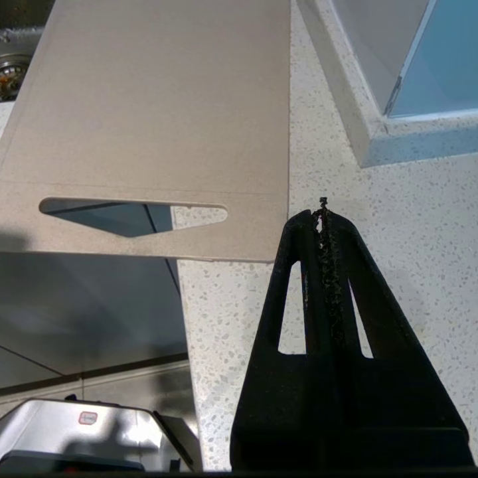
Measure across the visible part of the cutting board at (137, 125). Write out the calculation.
True size ~ 25.6 cm
Edges: (9, 121), (288, 131)
Size in pixels = sqrt((288 - 9)**2 + (131 - 121)**2) = 279 px
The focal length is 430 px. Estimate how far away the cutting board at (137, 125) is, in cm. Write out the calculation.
Distance = focal length * true size / size in pixels = 430 * 25.6 / 279 = 39.5 cm
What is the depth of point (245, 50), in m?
0.452
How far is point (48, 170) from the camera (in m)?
0.367
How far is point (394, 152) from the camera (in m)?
0.400
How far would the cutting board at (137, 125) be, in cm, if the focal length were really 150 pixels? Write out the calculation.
Distance = focal length * true size / size in pixels = 150 * 25.6 / 279 = 13.8 cm
